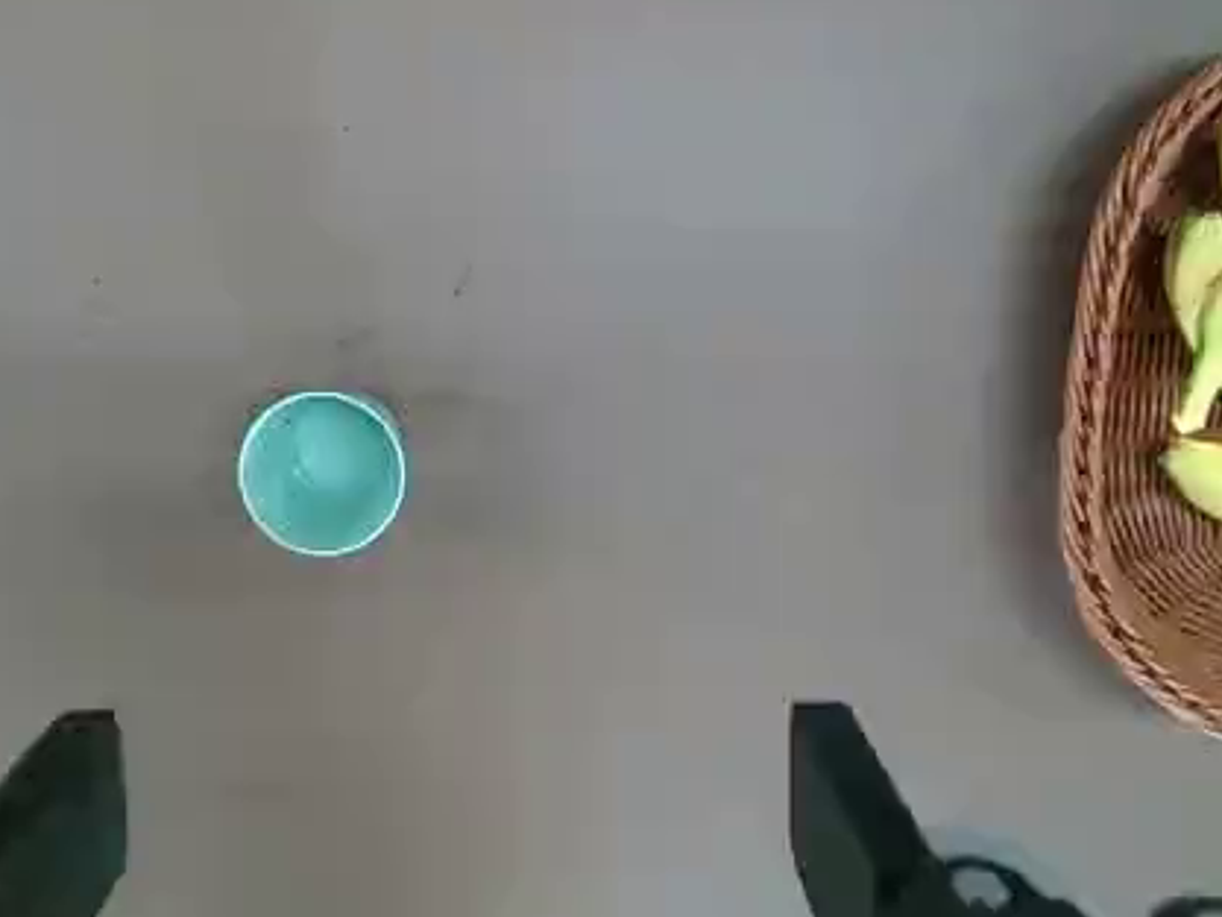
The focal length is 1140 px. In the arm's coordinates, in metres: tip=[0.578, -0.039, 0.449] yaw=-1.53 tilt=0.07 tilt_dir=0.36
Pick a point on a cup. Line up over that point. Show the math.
Cup: at (320, 476)
Spot straight below the gripper: (534, 376)
Offset right in the picture ≈ -0.110 m
Offset up in the picture ≈ -0.048 m
Picture right, in the arm's axes = (cos(yaw), sin(yaw)) = (cos(-1.53), sin(-1.53)) = (0.041, -0.999)
Picture up, in the arm's axes = (-sin(yaw), cos(yaw)) = (0.999, 0.041)
Move = offset right * picture right + offset up * picture up = -0.110 * (0.041, -0.999) + (-0.048) * (0.999, 0.041) = (-0.052, 0.108) m
Target = tip + move = (0.578, -0.039) + (-0.052, 0.108) = (0.526, 0.069) m
Distance to move = sqrt((-0.052)^2 + 0.108^2) = 0.120 m
Already lined up (within 0.02 m)? 0.120 >= 0.02, so no
